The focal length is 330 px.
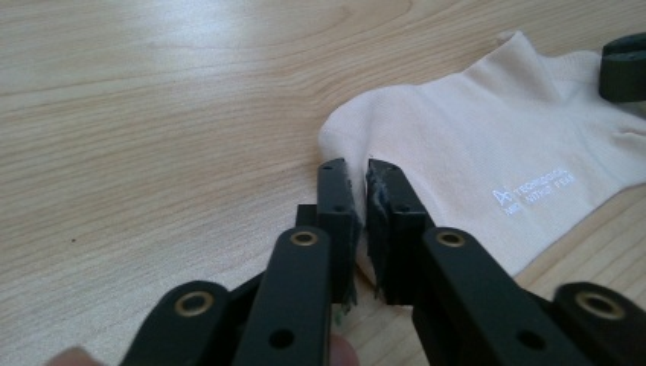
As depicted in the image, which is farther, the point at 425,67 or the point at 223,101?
the point at 425,67

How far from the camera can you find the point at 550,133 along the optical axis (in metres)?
0.147

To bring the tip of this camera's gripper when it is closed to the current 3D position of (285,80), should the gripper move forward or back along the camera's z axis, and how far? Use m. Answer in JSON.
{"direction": "forward", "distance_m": 0.026}

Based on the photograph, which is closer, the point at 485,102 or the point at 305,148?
the point at 305,148

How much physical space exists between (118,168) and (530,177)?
0.148 m

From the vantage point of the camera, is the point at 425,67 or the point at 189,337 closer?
the point at 189,337

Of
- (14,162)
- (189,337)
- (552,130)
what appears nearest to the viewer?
(189,337)

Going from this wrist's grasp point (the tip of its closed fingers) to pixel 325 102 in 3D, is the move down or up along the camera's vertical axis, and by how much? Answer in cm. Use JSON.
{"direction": "up", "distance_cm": 4.1}

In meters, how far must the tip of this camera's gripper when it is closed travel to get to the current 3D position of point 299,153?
0.028

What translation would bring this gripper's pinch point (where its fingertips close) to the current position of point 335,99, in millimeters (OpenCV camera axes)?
(-4, -43, 26)

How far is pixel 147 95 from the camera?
0.404ft

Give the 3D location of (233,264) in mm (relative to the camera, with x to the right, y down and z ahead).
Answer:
(-27, 24, 99)

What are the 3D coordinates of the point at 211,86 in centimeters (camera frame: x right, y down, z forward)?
(-4.4, -3.8, 13.1)

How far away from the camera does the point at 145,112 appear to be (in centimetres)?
11.9

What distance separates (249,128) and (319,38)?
0.208 ft

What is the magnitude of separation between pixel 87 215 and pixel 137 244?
0.059ft

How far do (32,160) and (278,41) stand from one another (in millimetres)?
103

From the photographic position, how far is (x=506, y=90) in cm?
15.8

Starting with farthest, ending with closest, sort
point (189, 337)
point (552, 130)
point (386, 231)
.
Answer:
point (552, 130)
point (386, 231)
point (189, 337)

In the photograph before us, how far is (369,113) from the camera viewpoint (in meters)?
0.115

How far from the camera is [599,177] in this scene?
0.440 ft

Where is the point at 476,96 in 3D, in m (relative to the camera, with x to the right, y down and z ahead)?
(0.070, -0.040, 0.152)

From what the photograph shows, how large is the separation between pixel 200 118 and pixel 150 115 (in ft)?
0.057

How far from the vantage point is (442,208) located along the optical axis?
10.5cm

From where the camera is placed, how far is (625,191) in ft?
0.463

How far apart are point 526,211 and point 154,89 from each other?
142 mm

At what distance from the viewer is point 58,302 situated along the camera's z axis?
0.086m
